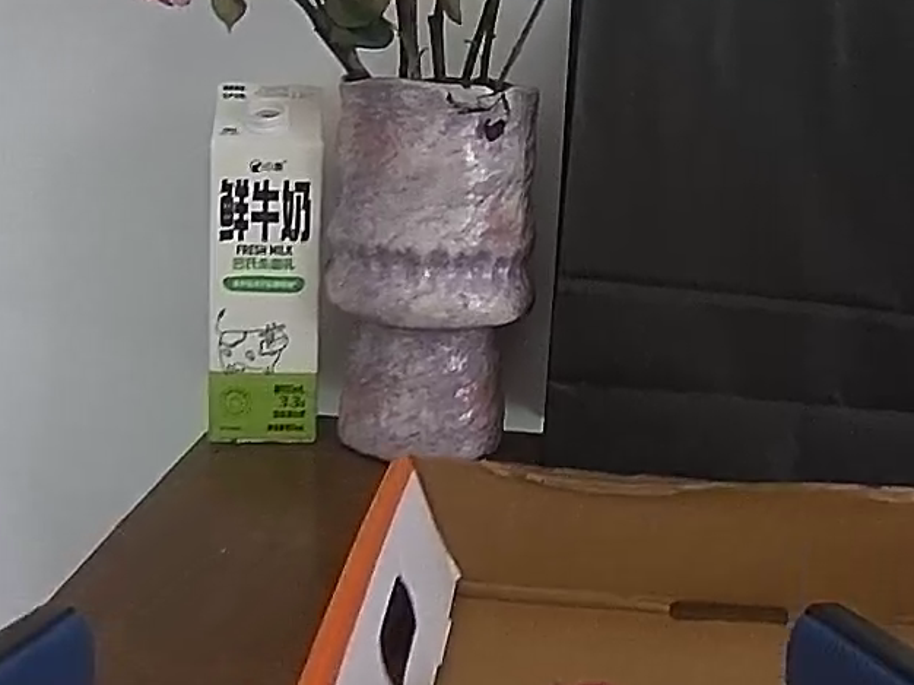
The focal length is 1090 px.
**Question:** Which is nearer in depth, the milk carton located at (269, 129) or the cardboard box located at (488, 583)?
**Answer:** cardboard box

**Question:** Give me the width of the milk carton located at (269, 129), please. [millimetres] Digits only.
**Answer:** 69

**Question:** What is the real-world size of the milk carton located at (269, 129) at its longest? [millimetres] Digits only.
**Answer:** 231

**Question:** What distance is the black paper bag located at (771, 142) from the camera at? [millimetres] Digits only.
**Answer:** 629

